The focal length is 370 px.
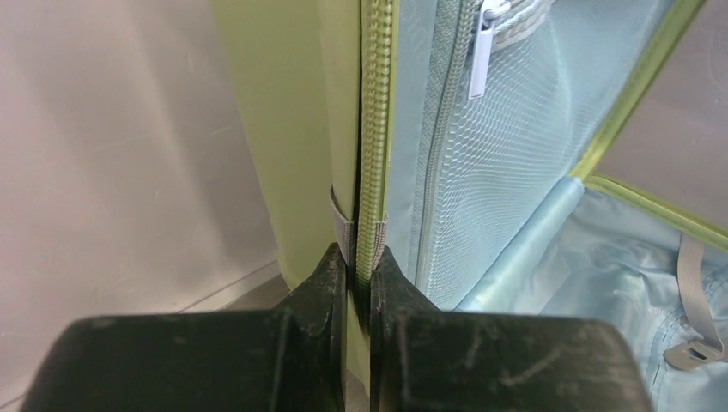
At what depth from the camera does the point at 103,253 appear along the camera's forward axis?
0.32m

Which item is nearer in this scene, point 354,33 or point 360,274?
point 354,33

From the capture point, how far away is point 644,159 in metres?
0.40

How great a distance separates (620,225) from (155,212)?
54.4 cm

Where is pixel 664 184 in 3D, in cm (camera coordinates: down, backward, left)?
(-2.7, -40.7, -33.3)

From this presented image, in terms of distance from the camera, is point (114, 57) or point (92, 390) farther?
point (114, 57)

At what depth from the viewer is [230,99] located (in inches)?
12.19

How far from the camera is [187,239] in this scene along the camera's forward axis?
0.37 meters

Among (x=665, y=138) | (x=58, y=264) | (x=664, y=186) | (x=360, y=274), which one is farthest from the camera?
(x=664, y=186)

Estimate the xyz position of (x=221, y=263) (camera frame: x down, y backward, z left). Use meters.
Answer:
(0.063, -0.424, 0.163)

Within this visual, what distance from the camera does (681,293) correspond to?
0.44m

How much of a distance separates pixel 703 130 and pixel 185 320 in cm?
48.1

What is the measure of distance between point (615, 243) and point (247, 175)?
47.9 cm

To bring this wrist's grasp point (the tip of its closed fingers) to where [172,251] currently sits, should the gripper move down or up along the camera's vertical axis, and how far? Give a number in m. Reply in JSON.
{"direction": "down", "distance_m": 0.026}

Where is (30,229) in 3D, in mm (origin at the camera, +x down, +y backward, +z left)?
(16, -273, 248)

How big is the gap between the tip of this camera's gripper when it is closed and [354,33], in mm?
89

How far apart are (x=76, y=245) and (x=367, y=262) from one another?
308mm

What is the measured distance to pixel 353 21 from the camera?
0.255ft

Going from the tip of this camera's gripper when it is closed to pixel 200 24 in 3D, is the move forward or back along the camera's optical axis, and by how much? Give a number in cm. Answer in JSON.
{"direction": "forward", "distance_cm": 11.1}

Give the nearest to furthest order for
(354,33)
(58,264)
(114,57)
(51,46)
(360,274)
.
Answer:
(354,33)
(360,274)
(51,46)
(114,57)
(58,264)

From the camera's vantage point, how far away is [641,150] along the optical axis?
1.300 feet

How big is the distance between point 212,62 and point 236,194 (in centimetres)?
13.8

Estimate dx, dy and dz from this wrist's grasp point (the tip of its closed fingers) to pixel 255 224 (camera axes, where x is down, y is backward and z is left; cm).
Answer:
(0.0, -27.1, 12.0)

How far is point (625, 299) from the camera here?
0.46 m

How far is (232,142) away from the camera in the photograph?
0.34 m

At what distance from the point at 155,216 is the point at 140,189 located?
3.5cm

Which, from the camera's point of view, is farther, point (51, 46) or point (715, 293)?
point (715, 293)
